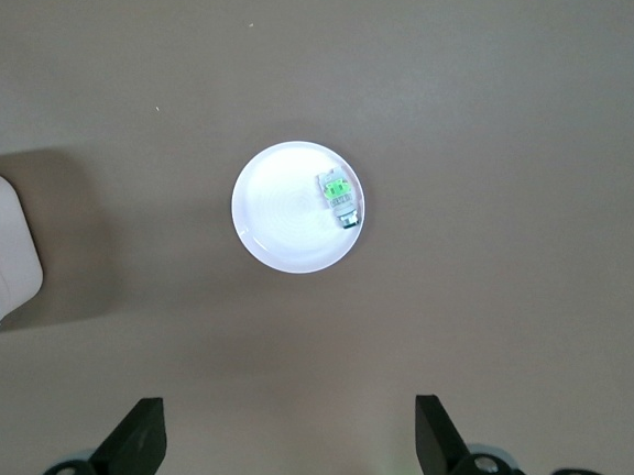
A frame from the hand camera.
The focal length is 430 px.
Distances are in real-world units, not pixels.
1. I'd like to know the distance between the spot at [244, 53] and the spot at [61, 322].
About 0.489m.
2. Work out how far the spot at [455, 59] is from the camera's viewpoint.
About 0.560m.
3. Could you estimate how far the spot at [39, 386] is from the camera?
About 0.677m.
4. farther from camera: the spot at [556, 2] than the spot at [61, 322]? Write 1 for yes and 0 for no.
0
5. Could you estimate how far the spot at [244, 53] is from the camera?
About 0.563m.
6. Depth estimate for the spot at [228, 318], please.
About 0.645m.
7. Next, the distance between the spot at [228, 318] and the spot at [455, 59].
About 0.483m.
